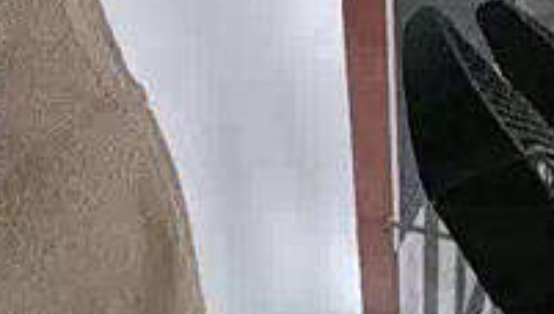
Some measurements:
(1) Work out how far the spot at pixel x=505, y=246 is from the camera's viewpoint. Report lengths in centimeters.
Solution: Approx. 15.5 centimeters
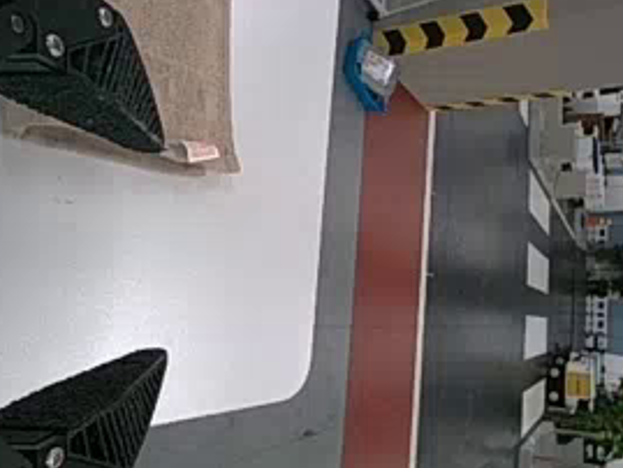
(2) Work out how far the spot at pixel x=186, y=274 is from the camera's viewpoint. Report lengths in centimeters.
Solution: Approx. 36.9 centimeters
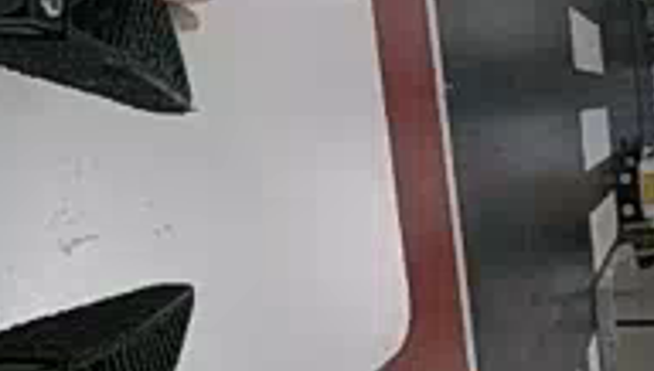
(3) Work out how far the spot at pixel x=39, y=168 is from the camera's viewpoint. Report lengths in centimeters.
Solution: Approx. 30.5 centimeters
